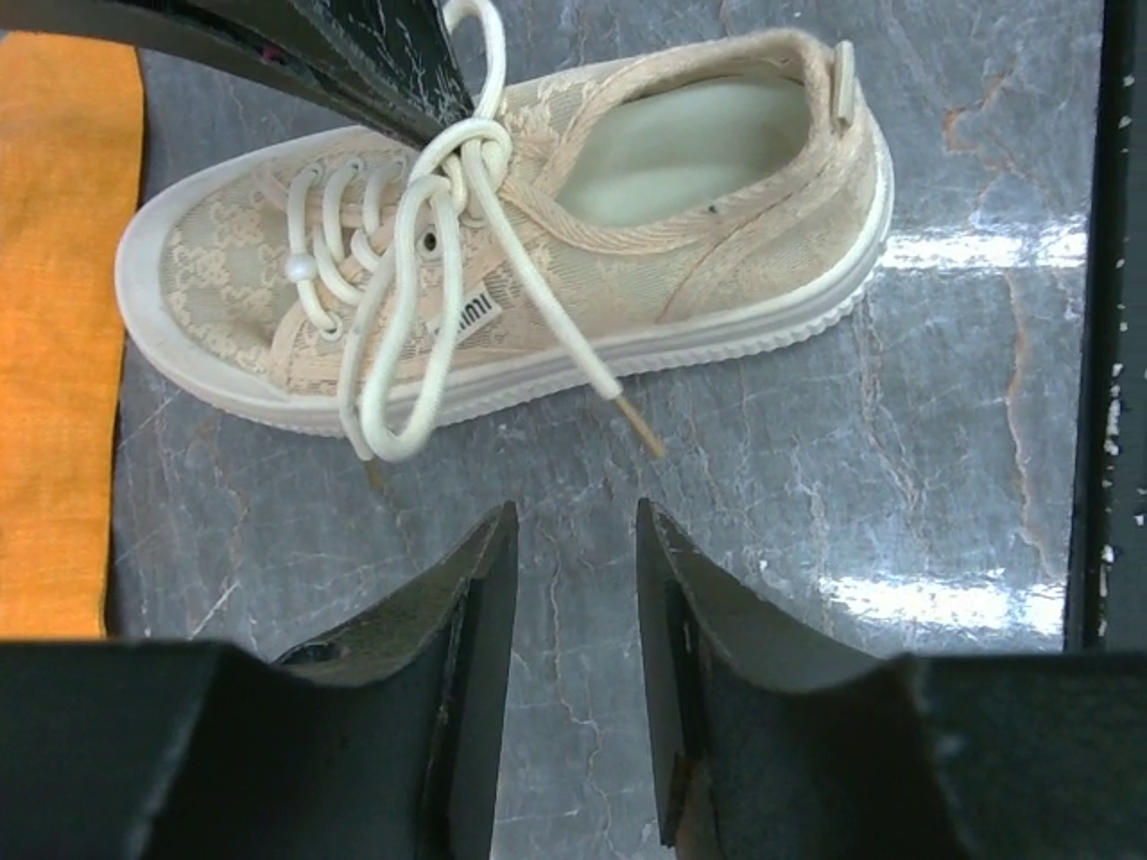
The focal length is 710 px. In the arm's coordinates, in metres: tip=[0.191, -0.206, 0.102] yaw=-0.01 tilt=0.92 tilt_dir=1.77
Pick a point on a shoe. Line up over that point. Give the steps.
Shoe: pixel (714, 237)
Going straight down, the gripper lands at: (653, 491)
Gap right in the image: about 0.027 m
Gap up in the image: about 0.064 m
Image right, in the arm's axes = (cos(yaw), sin(yaw)) = (cos(-0.01), sin(-0.01)) = (1.000, -0.010)
Image up, in the arm's axes = (-sin(yaw), cos(yaw)) = (0.010, 1.000)
Move = gap right * image right + gap up * image up = 0.027 * (1.000, -0.010) + 0.064 * (0.010, 1.000) = (0.028, 0.064) m
Goal = tip + move = (0.191, -0.206) + (0.028, 0.064) = (0.219, -0.142) m
Distance to move = sqrt(0.028^2 + 0.064^2) = 0.070 m
Lined up before the move (within 0.02 m)? 0.070 >= 0.02, so no
